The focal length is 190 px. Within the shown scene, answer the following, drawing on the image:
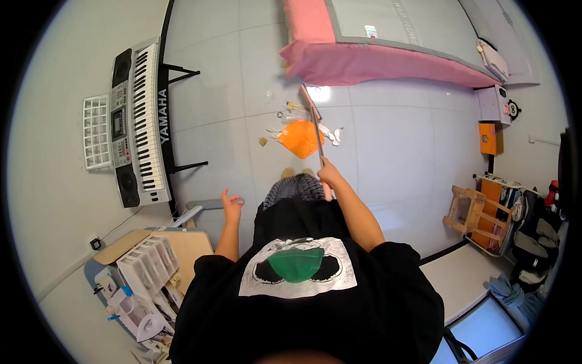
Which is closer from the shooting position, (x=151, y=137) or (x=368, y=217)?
(x=368, y=217)

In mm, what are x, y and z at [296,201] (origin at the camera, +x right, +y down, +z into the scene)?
(19, 85, 611)

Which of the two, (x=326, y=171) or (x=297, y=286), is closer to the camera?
(x=297, y=286)

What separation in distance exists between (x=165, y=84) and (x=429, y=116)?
2117mm

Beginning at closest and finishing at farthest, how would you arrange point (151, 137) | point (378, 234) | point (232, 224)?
1. point (378, 234)
2. point (232, 224)
3. point (151, 137)

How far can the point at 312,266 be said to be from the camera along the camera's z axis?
0.833ft

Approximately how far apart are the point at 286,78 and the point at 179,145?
3.478 ft

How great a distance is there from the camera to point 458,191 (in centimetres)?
134.7

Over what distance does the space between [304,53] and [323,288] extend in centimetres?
111.2

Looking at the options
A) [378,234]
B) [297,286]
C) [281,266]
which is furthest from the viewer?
[378,234]

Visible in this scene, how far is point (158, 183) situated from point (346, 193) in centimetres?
87.8

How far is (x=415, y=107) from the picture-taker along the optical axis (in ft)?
3.885

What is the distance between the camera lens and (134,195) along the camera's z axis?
0.766 metres

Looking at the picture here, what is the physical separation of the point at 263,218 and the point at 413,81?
154.6 centimetres

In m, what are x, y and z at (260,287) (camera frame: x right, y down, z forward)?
(-0.041, 0.154, 0.220)

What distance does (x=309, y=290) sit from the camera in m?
0.220

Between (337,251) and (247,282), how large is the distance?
0.146 meters

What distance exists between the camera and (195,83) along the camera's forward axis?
4.396 feet

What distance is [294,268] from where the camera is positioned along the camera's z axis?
0.842 feet

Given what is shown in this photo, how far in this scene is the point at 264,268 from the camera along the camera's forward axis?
25.8 centimetres

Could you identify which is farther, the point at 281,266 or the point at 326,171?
the point at 326,171

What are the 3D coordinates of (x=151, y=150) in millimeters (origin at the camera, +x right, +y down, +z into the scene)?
(-709, -125, 750)

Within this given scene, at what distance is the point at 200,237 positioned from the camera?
29.58 inches
